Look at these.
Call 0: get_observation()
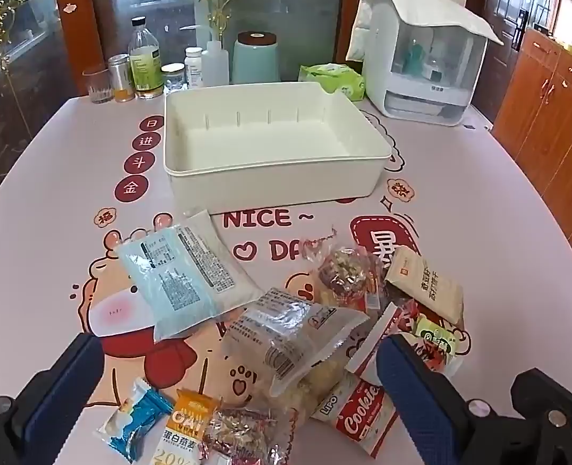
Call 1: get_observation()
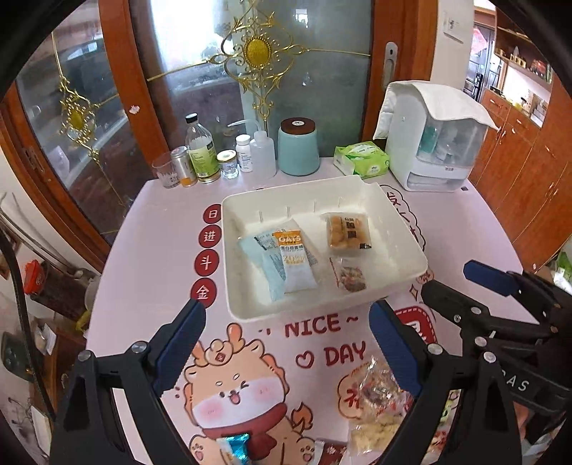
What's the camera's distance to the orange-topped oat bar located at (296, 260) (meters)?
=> 0.363 m.
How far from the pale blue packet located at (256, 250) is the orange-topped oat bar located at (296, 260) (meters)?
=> 0.081 m.
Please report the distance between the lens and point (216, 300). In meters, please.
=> 0.381 m.
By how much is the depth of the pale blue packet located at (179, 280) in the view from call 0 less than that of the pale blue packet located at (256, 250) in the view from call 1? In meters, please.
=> 0.056 m.
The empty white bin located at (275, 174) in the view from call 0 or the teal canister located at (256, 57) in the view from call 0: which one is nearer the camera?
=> The empty white bin.
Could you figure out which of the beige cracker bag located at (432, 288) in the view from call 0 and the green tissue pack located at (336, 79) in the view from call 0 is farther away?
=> The green tissue pack.
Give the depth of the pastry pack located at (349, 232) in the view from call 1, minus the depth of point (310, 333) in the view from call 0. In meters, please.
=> 0.130 m.
